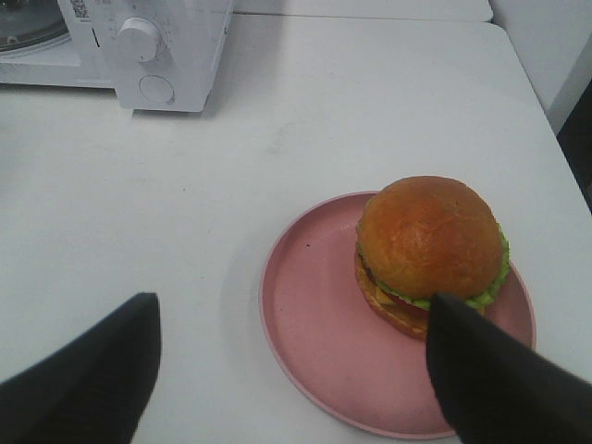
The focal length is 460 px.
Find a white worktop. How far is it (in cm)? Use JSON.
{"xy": [185, 214], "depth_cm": 44.1}
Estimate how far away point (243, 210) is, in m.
0.445
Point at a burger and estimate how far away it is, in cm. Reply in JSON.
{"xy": [430, 252], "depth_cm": 29.4}
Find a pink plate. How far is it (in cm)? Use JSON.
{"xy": [314, 314], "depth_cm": 37.1}
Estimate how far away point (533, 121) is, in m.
0.537
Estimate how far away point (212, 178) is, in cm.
47.2
